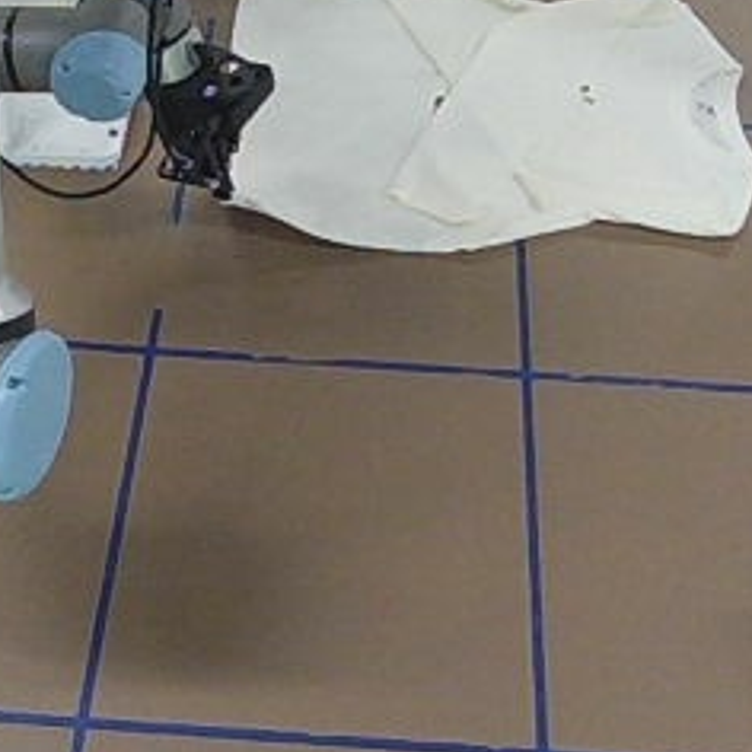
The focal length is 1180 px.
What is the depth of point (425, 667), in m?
1.05
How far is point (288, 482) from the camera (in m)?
1.16
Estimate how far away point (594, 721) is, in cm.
102.6
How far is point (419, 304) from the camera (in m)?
1.29
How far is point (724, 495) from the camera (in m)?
1.16
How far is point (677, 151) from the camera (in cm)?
143.0
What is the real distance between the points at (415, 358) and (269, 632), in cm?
34.5
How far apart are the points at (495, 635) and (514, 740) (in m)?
0.10
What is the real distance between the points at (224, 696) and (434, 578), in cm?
22.3
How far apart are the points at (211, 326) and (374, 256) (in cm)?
20.5
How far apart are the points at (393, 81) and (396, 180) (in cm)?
17.8
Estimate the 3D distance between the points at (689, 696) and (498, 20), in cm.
91.6
